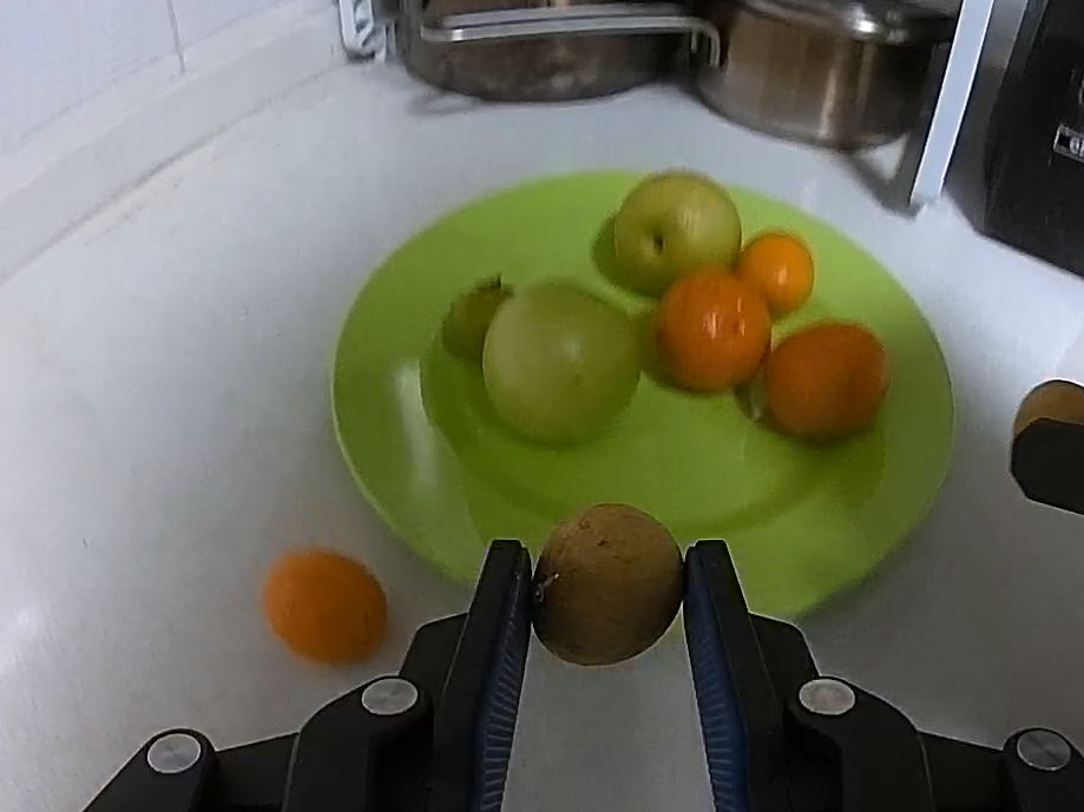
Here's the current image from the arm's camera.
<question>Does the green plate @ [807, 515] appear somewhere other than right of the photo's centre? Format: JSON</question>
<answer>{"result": "no"}</answer>
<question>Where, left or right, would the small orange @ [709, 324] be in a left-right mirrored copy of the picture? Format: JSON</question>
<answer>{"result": "left"}</answer>
